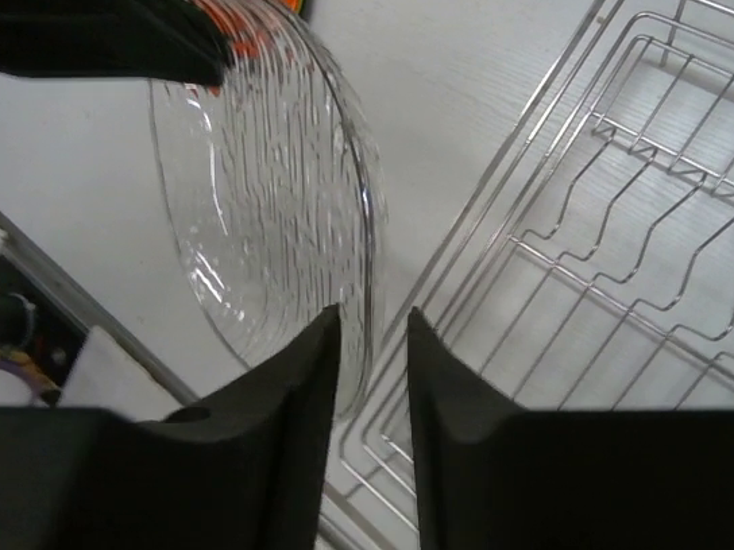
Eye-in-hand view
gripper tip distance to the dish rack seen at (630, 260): 30.3 cm
